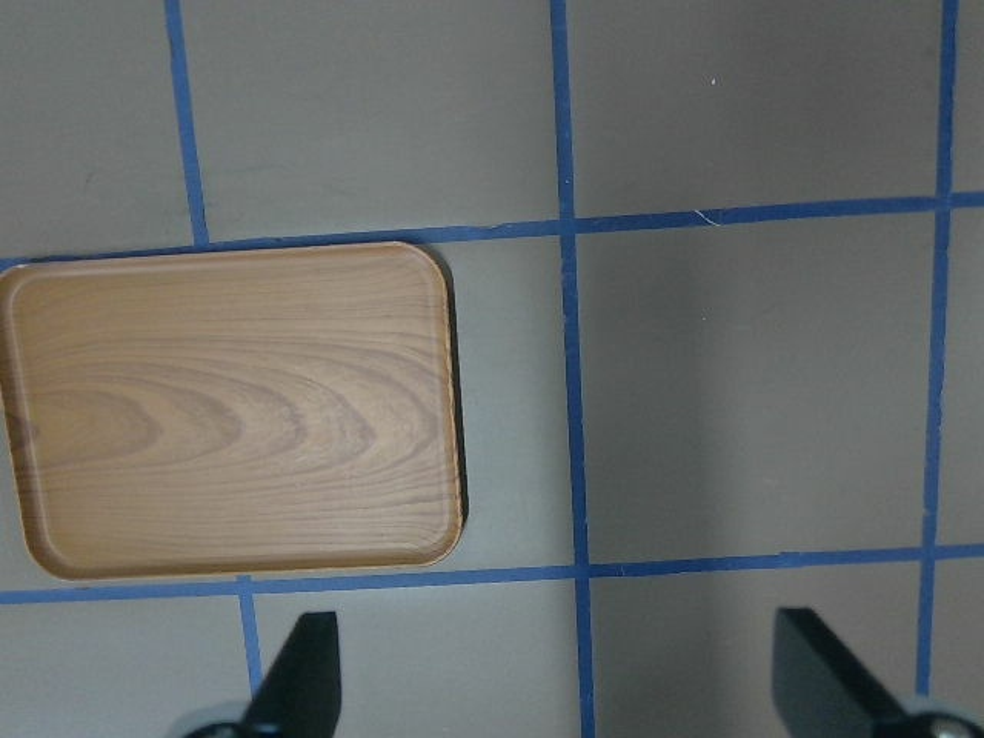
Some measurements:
[request] Find the left/right offset of the tray seen at <237, 411> relative to the tips of the gripper.
[reply] 194 mm left
[request] how far is the tray seen at <237, 411> in front of gripper along the direction its pointing
[reply] ~332 mm
